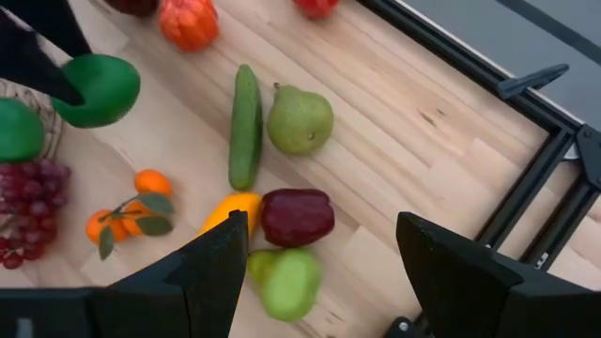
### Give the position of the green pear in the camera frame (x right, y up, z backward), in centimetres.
(0.3, 5.8, -33.8)

